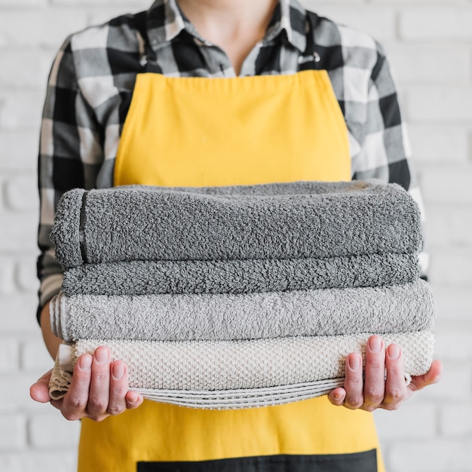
> What's the z-distance of the stack of folded towel at [240, 286] from the camera?
0.894 m
> How long is the stack of folded towel at [240, 286] physically?
0.377 m
> Whats the length of the folded towel at [240, 364]
0.390 m
> Work out how far the folded towel at [240, 364] is from the camera's viewpoint.
0.898 m
